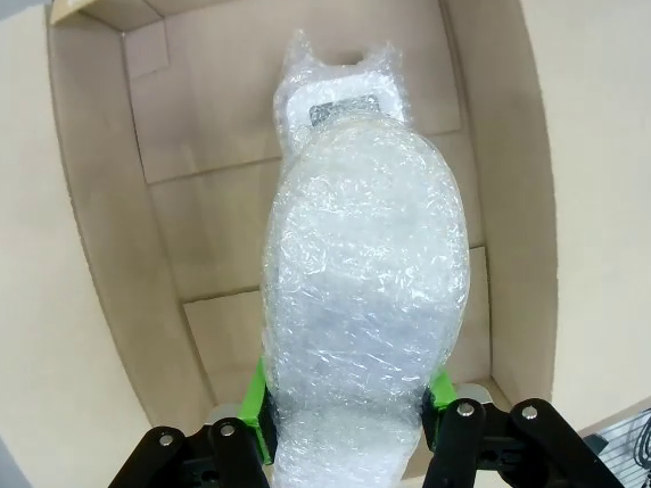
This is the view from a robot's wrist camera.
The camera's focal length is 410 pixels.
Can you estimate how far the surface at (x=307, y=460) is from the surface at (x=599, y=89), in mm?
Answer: 230 mm
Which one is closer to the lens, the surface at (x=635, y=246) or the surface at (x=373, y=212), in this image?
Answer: the surface at (x=373, y=212)
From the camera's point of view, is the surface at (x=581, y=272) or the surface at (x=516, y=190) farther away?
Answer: the surface at (x=516, y=190)
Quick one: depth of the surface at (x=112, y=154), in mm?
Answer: 242 mm
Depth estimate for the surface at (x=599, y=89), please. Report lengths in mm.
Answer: 180 mm
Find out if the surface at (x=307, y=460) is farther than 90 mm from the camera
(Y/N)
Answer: Y
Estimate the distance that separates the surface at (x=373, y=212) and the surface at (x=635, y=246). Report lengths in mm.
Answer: 207 mm
